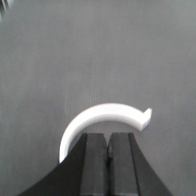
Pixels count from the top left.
**Question:** If you measured from the camera, how much farther would the surface at (41, 16) be than the pipe @ (105, 112)? Measure in inches.
**Answer:** approx. 8.3 inches

**Question:** If you measured from the camera, how much farther would the surface at (41, 63) be than the surface at (139, 133)? Measure in inches.
**Answer:** approx. 4.2 inches

**Question:** If you measured from the camera, how much farther would the surface at (17, 65) be than the surface at (163, 137)? Measure in inches.
**Answer:** approx. 4.3 inches

**Question:** Find the distance between the surface at (60, 32) and the camera. Measure in inches.
**Answer:** approx. 20.8 inches

**Question:** Give the depth of the surface at (170, 185) relative to the camera. Measure in inches.
**Answer:** approx. 12.0 inches

